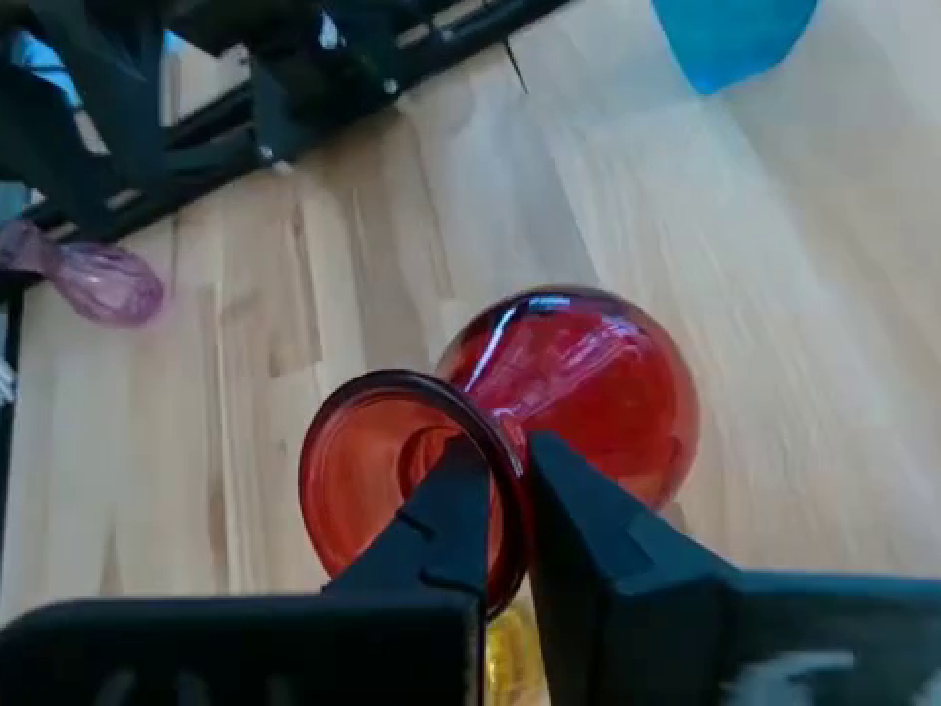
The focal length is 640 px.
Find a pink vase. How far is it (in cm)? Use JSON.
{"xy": [100, 275], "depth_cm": 46.5}
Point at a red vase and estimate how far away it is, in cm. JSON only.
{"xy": [561, 363], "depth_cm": 13.5}
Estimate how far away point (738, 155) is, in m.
0.296
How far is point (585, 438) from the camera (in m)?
0.129
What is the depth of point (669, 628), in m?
0.046
